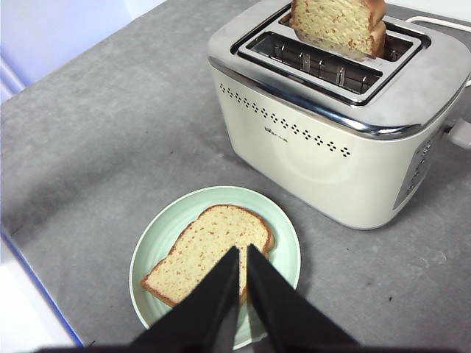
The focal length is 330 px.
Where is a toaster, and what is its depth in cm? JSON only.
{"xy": [342, 129], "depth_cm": 27.8}
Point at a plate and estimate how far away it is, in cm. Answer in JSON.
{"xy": [156, 242], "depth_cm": 41.8}
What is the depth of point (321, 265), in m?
0.384
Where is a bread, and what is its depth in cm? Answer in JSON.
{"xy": [344, 26], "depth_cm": 33.2}
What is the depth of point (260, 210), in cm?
42.0
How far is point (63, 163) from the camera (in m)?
0.556
